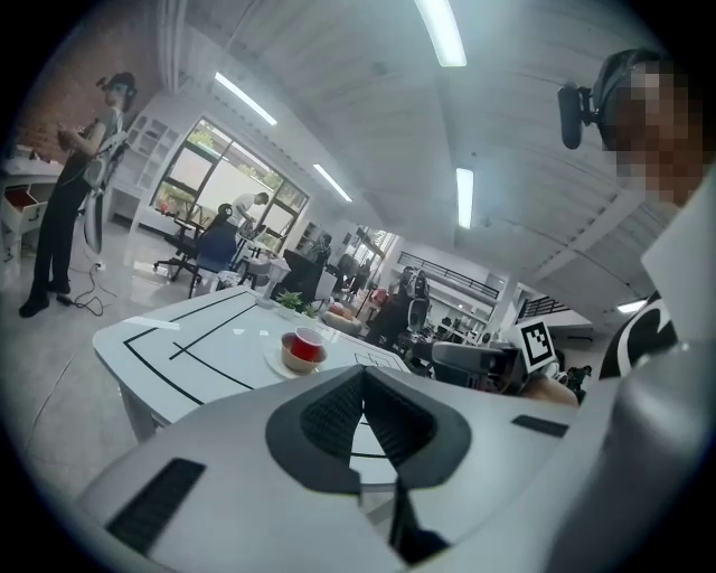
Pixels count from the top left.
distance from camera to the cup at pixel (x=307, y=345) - 1.2 feet
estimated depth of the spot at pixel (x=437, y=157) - 5.7 feet
